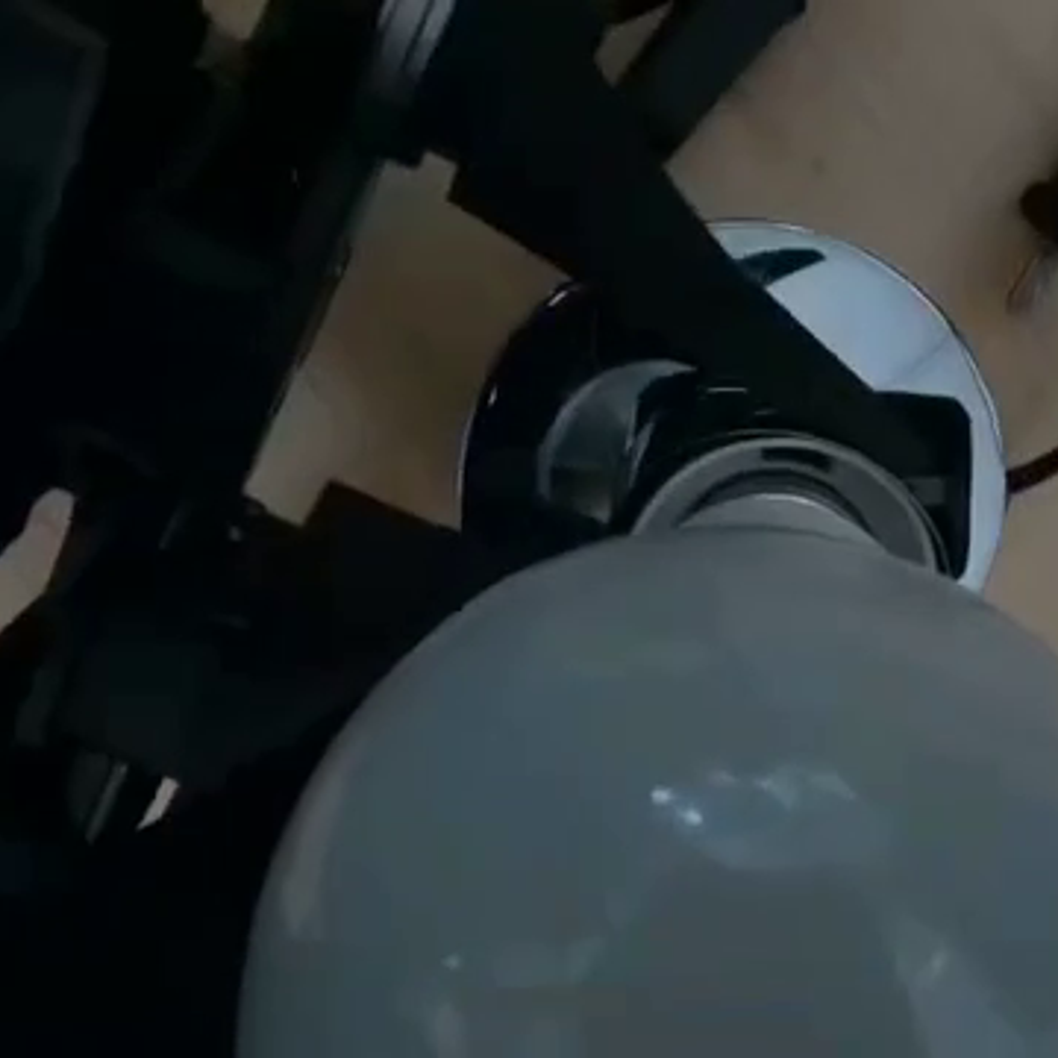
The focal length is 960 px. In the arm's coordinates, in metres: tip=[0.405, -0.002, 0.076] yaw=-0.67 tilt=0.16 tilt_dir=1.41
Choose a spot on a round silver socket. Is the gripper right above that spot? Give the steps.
Round silver socket: at (877, 324)
Where the gripper would land: (671, 545)
Gap right in the picture: about 0.035 m
Gap up in the picture: about 0.042 m
Picture right, in the arm's axes = (cos(yaw), sin(yaw)) = (cos(-0.67), sin(-0.67)) = (0.784, -0.621)
Picture up, in the arm's axes = (-sin(yaw), cos(yaw)) = (0.621, 0.784)
Move = gap right * picture right + gap up * picture up = 0.035 * (0.784, -0.621) + 0.042 * (0.621, 0.784) = (0.054, 0.011) m
Goal = tip + move = (0.405, -0.002) + (0.054, 0.011) = (0.459, 0.009) m
Distance to move = sqrt(0.054^2 + 0.011^2) = 0.055 m
Lined up (within 0.02 m)? 0.055 >= 0.02, so no
